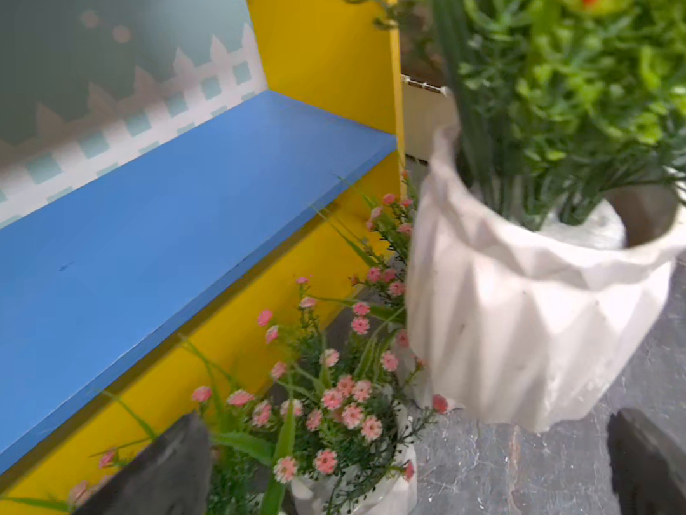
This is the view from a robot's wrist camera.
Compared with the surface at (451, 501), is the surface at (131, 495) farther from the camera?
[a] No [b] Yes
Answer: [a] No
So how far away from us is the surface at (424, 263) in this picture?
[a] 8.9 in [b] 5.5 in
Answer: [b] 5.5 in
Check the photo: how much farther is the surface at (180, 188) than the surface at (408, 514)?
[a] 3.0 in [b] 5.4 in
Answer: [a] 3.0 in
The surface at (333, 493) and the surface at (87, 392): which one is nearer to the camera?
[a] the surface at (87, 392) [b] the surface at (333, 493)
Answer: [b] the surface at (333, 493)
